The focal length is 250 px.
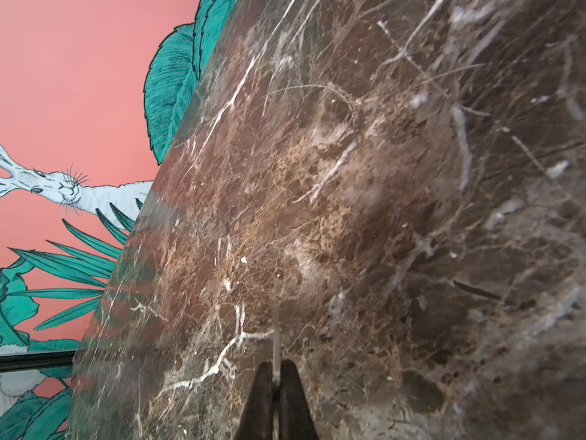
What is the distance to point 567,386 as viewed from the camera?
0.091 m

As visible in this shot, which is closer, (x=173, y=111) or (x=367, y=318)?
(x=367, y=318)

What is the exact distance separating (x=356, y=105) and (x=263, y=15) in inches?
8.27

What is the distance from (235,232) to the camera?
0.245m

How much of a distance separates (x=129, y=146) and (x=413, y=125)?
1.617ft

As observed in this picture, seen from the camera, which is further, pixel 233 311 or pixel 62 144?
pixel 62 144

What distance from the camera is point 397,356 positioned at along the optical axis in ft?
0.414

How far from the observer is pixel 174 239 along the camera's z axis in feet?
1.123

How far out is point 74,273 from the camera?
1.807 feet

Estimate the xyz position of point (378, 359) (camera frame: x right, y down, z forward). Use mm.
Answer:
(44, 67, 131)

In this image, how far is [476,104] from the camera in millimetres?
131

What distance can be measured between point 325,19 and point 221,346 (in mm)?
281

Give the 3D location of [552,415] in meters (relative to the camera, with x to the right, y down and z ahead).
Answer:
(0.088, 0.062, 0.091)

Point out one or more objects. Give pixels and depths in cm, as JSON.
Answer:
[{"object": "key", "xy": [275, 339], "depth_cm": 17.4}, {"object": "back wall", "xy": [33, 74], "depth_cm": 34.7}]

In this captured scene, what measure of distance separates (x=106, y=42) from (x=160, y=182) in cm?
20.3

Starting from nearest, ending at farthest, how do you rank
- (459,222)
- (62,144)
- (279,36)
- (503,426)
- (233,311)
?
(503,426) → (459,222) → (233,311) → (279,36) → (62,144)

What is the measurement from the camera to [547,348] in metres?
0.096

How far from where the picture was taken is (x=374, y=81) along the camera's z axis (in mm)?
174
